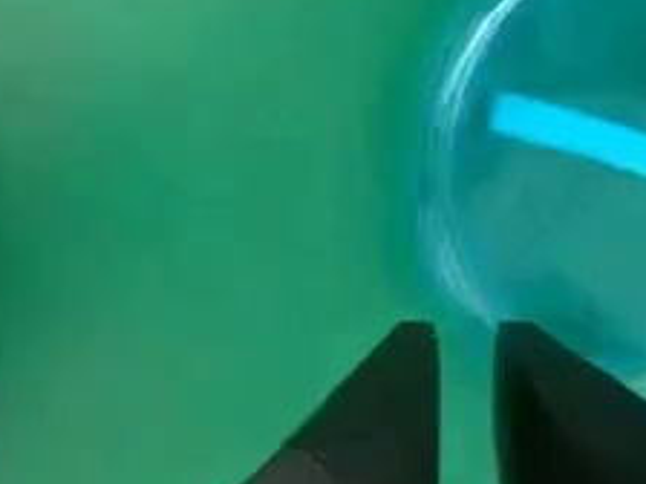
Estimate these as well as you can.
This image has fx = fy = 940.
distance from the spot at pixel (119, 378) to the spot at pixel (555, 229) (m): 0.133
the spot at pixel (191, 341) ↔ the spot at pixel (364, 208) distance (m): 0.060
the spot at pixel (148, 436) camera distance (m): 0.254
the spot at pixel (119, 378) range from camera (m): 0.251
the spot at pixel (353, 211)–the spot at pixel (162, 113) distance (m): 0.058
the spot at pixel (555, 229) depth from viewpoint (m): 0.280
